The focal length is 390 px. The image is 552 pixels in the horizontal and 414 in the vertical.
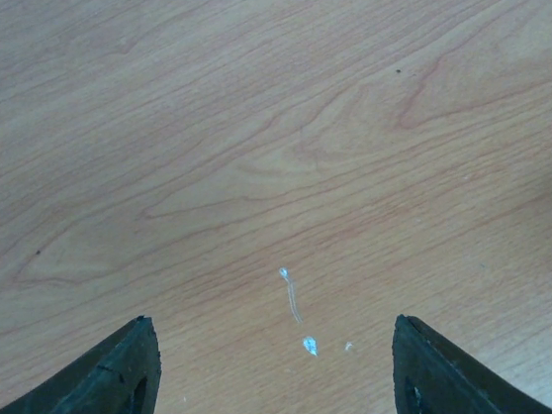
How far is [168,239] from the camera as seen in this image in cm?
18.8

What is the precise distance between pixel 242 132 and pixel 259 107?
0.053 feet

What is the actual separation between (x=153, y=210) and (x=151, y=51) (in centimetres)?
8.9

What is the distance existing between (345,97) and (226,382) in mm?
150

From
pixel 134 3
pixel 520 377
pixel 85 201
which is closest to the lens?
pixel 520 377

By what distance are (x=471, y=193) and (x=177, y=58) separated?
0.548ft

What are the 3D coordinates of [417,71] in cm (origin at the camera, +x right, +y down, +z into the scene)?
(7.5, -7.1, 20.2)

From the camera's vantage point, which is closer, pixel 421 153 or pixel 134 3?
pixel 421 153

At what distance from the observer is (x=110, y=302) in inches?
7.19

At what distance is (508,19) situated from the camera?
207 millimetres

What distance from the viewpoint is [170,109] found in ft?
0.663

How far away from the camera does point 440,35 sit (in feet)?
0.678

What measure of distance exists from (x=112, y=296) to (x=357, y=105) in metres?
0.154

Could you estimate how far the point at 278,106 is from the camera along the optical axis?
0.659 ft

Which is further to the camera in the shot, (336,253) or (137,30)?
(137,30)

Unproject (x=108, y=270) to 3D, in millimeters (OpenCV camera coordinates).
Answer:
(-81, 31, 186)

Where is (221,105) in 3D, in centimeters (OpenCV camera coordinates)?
(-2.9, -5.3, 20.2)

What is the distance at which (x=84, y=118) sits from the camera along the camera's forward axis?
0.203m

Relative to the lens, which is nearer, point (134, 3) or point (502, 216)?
point (502, 216)

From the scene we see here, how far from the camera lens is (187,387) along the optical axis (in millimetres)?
174

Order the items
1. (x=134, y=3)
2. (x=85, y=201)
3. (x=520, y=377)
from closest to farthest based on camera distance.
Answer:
(x=520, y=377), (x=85, y=201), (x=134, y=3)

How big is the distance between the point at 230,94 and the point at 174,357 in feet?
0.434

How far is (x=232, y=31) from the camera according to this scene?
211 millimetres
